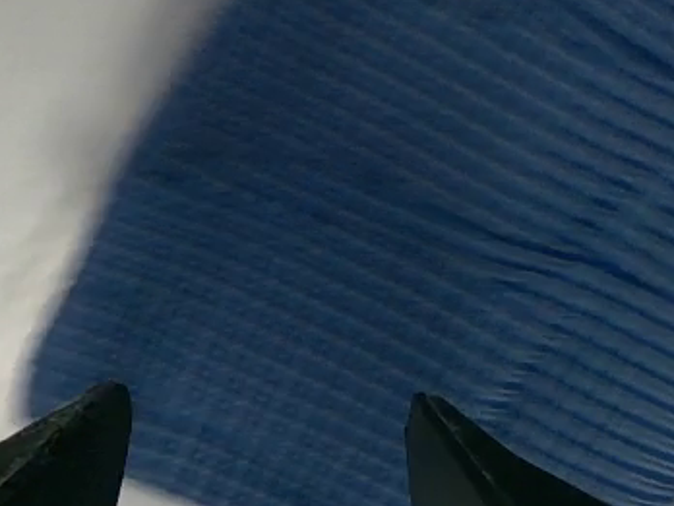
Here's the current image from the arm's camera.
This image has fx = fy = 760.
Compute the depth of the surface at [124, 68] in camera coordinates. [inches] Approx. 9.8 in.
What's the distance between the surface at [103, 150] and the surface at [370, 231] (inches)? Approx. 3.6 in.
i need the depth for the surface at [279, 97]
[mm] Approx. 229 mm.
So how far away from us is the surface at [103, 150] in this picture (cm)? Approx. 25.0 cm.
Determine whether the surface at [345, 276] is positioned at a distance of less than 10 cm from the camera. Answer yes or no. No.
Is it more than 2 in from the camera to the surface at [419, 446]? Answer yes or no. Yes.
